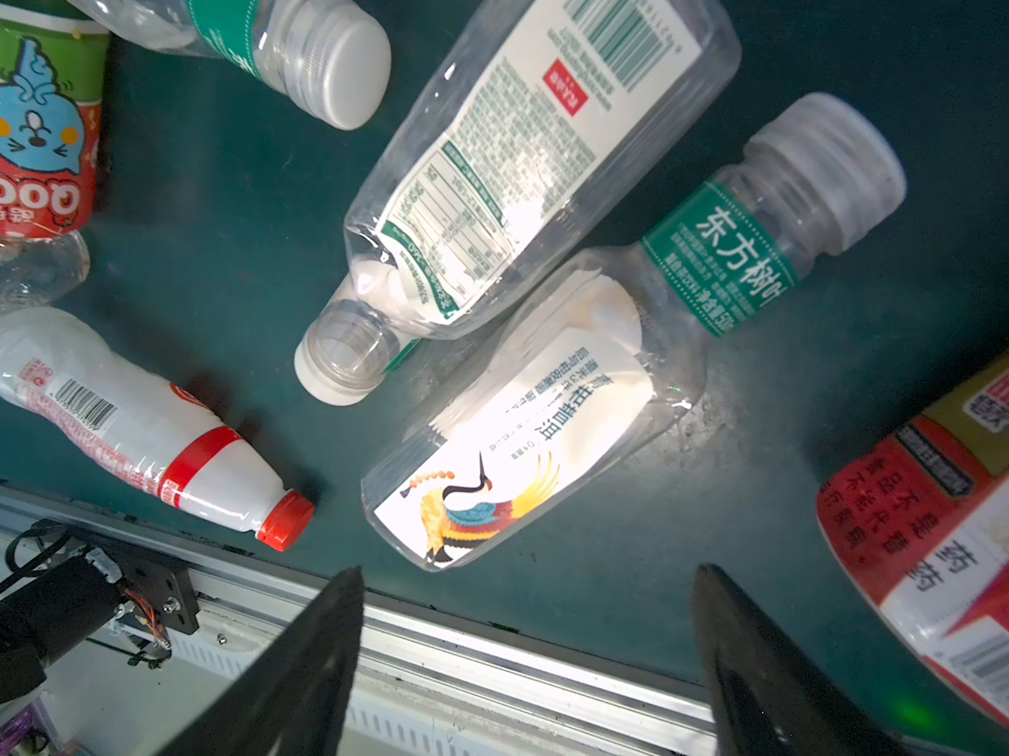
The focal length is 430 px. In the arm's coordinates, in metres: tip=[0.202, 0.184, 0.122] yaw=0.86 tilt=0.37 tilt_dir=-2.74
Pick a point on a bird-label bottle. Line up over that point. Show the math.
Bird-label bottle: at (586, 379)
Going straight down, the gripper lands at: (567, 462)
Offset right in the picture ≈ 0.006 m
Offset up in the picture ≈ 0.030 m
Picture right, in the arm's axes = (cos(yaw), sin(yaw)) = (cos(0.86), sin(0.86)) = (0.652, 0.758)
Picture up, in the arm's axes = (-sin(yaw), cos(yaw)) = (-0.758, 0.652)
Move = offset right · picture right + offset up · picture up = 0.006 · (0.652, 0.758) + 0.030 · (-0.758, 0.652) = (-0.019, 0.024) m
New position = tip + move = (0.202, 0.184) + (-0.019, 0.024) = (0.183, 0.208) m
Length of the move = √((-0.019)² + 0.024²) = 0.031 m
Lined up to begin with (within 0.02 m)? 0.031 ≥ 0.02, so no
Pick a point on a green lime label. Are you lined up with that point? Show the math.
Green lime label: at (712, 250)
Going straight down, the gripper lands at: (567, 462)
Offset right in the picture ≈ 0.037 m
Offset up in the picture ≈ 0.065 m
Picture right, in the arm's axes = (cos(yaw), sin(yaw)) = (cos(0.86), sin(0.86)) = (0.652, 0.758)
Picture up, in the arm's axes = (-sin(yaw), cos(yaw)) = (-0.758, 0.652)
Move = offset right · picture right + offset up · picture up = 0.037 · (0.652, 0.758) + 0.065 · (-0.758, 0.652) = (-0.025, 0.070) m
New position = tip + move = (0.202, 0.184) + (-0.025, 0.070) = (0.177, 0.254) m
Length of the move = √((-0.025)² + 0.070²) = 0.074 m
Lined up (within 0.02 m)? 0.074 ≥ 0.02, so no
